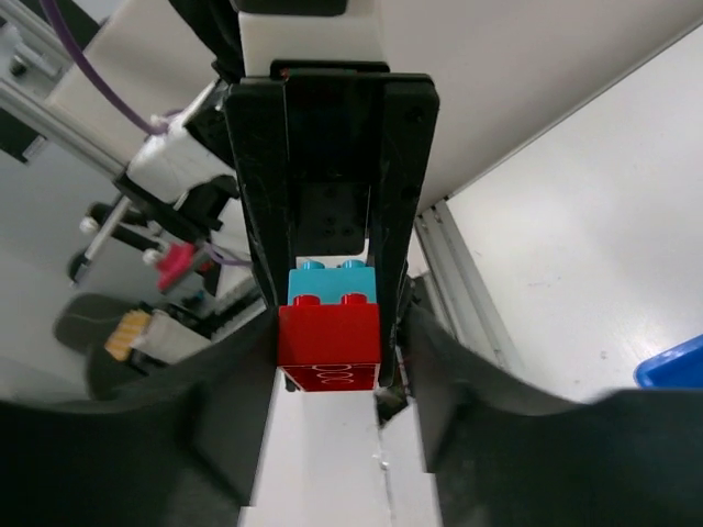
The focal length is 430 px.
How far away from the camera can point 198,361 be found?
94 millimetres

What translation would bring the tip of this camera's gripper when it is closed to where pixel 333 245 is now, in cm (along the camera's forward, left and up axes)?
(8.1, 0.9, 2.7)

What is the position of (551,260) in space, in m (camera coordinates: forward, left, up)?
(0.568, -0.253, -0.001)

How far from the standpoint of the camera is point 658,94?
0.605 m

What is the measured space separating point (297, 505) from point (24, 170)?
2199 mm

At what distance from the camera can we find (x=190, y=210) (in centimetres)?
48.2

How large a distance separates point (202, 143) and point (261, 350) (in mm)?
259

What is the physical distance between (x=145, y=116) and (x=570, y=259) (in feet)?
2.121

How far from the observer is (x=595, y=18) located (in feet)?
2.167

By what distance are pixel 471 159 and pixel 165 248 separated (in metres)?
1.109

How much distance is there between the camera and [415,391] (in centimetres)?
13.0

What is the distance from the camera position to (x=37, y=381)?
7.423 feet

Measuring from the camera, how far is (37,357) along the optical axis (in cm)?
227.4

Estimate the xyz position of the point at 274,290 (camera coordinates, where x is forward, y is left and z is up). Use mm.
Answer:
(181, 36, -13)

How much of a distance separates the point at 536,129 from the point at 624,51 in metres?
0.173

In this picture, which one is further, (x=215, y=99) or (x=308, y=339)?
(x=215, y=99)

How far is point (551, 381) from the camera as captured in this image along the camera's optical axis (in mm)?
481

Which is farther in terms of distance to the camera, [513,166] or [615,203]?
[513,166]

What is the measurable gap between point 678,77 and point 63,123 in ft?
2.969

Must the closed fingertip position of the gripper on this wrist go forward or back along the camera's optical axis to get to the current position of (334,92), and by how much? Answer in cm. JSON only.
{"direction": "forward", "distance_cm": 1.9}

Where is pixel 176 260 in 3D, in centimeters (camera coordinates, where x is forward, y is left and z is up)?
(143.2, 61.6, -0.1)

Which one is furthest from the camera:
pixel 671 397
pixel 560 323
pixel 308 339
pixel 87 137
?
pixel 87 137

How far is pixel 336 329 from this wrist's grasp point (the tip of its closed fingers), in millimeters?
17

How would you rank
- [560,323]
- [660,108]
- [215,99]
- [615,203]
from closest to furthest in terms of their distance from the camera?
[215,99]
[560,323]
[615,203]
[660,108]

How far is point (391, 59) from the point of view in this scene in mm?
675

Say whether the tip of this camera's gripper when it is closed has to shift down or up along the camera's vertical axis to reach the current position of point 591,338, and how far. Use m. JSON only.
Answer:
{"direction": "down", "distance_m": 0.069}

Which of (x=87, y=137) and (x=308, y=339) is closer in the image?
(x=308, y=339)
